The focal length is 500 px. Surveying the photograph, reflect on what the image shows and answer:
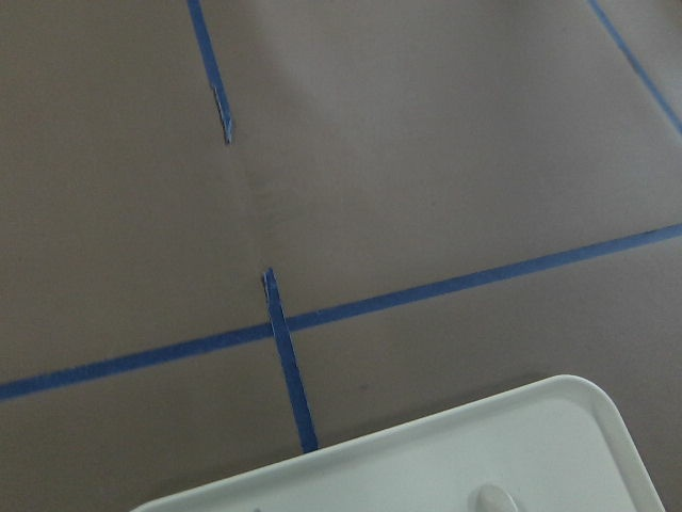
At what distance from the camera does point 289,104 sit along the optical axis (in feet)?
1.108

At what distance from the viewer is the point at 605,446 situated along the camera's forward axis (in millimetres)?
286

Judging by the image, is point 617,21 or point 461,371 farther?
point 617,21

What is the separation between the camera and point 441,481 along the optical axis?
26.5 cm

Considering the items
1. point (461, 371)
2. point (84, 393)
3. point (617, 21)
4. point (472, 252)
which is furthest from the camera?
point (617, 21)

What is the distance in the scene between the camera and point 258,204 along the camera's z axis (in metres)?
0.309

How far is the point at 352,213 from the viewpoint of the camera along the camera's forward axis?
0.315 meters

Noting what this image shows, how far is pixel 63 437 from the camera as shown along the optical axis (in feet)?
0.817

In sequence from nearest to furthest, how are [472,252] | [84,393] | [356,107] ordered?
[84,393] < [472,252] < [356,107]

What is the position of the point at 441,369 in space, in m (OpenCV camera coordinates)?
(0.058, 0.064, 0.289)

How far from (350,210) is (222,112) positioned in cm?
10.8

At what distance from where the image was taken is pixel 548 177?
0.347 metres

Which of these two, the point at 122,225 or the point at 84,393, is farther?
the point at 122,225

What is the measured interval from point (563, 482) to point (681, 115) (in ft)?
0.989

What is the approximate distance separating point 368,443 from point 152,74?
271 mm

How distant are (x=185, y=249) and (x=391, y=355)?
0.136 meters

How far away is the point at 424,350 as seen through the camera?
0.957 feet

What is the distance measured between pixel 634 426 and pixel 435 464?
0.415 ft

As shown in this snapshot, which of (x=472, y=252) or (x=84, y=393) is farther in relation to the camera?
(x=472, y=252)

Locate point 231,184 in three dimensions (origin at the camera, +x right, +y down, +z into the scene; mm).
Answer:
(-69, -47, 311)

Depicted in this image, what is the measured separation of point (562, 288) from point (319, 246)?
6.29 inches

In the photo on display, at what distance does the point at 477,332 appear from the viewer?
301 millimetres

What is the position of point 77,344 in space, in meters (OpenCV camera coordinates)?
(-0.142, 0.046, 0.266)
